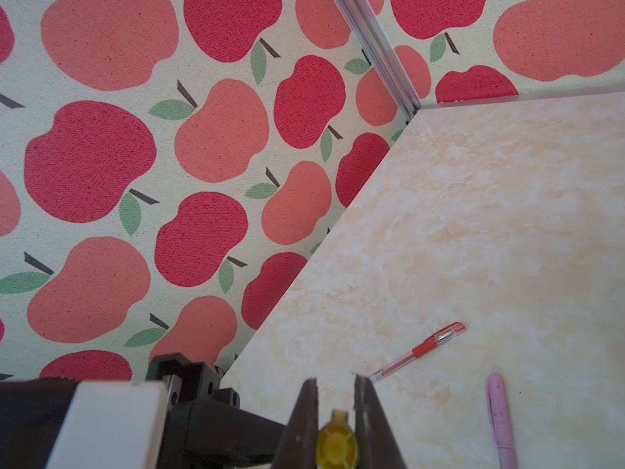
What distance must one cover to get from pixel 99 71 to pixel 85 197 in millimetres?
182

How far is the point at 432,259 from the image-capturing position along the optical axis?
426 mm

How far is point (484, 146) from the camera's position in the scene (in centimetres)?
47.2

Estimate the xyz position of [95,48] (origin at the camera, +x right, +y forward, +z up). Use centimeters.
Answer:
(-31.8, 46.0, 25.8)

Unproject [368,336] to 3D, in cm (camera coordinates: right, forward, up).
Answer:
(8.3, 43.0, -13.6)

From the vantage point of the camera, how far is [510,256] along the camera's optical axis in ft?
1.144

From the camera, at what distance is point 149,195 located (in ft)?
1.772

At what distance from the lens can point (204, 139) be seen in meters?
0.554

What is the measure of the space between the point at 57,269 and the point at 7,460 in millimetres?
556

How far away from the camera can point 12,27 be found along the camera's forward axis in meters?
0.419

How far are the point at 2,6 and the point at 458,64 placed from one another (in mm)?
699

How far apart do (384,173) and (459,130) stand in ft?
0.531

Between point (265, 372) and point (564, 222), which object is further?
point (265, 372)

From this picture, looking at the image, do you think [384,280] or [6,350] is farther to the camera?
[6,350]

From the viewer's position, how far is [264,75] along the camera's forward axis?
574mm

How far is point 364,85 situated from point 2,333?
2.537 ft

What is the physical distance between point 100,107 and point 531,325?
64.1 centimetres

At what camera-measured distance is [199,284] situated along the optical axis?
61.7cm

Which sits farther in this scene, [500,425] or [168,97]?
[168,97]

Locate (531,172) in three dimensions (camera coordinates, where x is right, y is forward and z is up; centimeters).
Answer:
(30.4, 38.8, 8.1)

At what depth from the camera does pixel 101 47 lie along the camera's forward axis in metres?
0.461

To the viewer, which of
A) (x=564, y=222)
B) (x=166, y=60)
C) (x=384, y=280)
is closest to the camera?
(x=564, y=222)

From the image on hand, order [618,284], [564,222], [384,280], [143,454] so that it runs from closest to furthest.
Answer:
[143,454] < [618,284] < [564,222] < [384,280]
